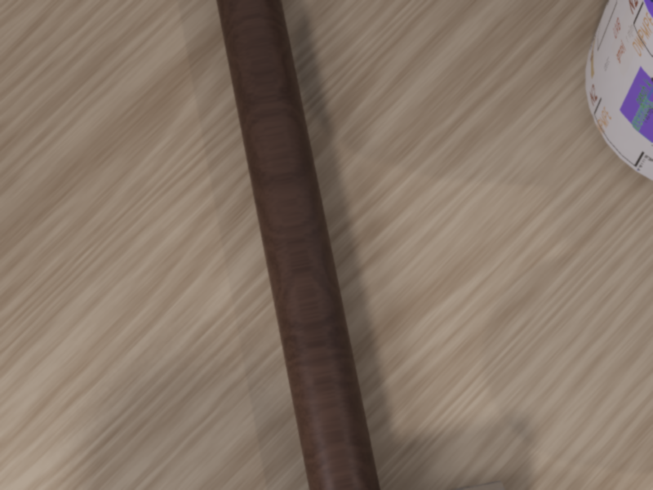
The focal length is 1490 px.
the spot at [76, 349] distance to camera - 22 inches
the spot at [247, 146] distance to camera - 22 inches
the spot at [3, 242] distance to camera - 23 inches
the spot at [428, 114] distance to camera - 23 inches
